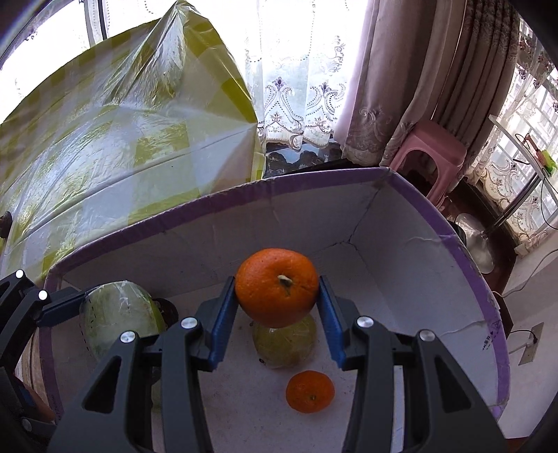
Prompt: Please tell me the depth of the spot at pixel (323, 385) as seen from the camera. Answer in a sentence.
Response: From the viewpoint of this photo, the spot at pixel (323, 385) is 13.8 cm away.

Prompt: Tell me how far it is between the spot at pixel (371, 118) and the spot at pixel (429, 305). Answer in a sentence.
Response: The spot at pixel (429, 305) lies at a distance from the spot at pixel (371, 118) of about 88.3 cm.

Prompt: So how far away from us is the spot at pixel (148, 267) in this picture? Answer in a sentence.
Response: The camera depth at the spot at pixel (148, 267) is 14.8 cm.

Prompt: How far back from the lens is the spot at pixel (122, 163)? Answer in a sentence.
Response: The spot at pixel (122, 163) has a depth from the camera of 15.8 cm.

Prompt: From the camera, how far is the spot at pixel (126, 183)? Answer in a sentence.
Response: In camera coordinates, the spot at pixel (126, 183) has a depth of 14.3 cm.

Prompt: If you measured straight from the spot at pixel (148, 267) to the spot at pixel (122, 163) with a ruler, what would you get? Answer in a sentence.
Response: As the crow flies, the spot at pixel (148, 267) to the spot at pixel (122, 163) is 10.2 cm.

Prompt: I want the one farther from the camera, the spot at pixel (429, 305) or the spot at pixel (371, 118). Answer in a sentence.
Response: Between the spot at pixel (429, 305) and the spot at pixel (371, 118), the one lying at greater depth is the spot at pixel (371, 118).

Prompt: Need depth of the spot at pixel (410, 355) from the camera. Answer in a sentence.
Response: The z-distance from the camera to the spot at pixel (410, 355) is 6.0 cm.

